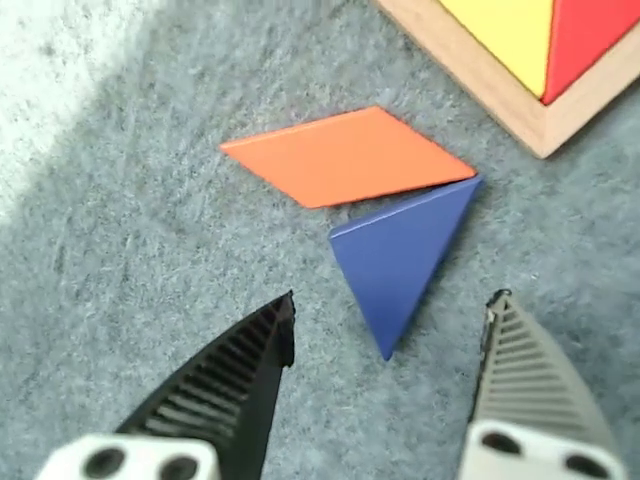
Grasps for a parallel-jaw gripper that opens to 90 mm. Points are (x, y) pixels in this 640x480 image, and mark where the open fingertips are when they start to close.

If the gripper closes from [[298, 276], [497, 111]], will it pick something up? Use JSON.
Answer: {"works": false, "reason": "blocked"}

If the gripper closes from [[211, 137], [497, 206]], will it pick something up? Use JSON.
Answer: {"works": true}

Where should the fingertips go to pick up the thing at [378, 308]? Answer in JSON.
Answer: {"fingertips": [[224, 125], [439, 309]]}

